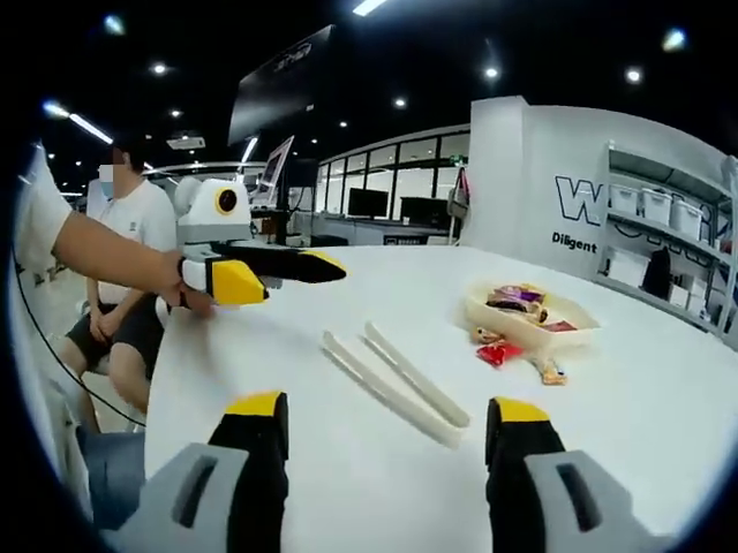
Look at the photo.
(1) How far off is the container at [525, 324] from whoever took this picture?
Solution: around 21.1 centimetres
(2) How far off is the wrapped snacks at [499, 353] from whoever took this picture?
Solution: around 19.9 centimetres
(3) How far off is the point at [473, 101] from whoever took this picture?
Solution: around 214.5 centimetres
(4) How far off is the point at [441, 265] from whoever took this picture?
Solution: around 62.1 centimetres
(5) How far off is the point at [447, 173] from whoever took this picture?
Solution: around 336.7 centimetres
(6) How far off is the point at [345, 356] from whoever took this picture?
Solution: around 19.8 centimetres
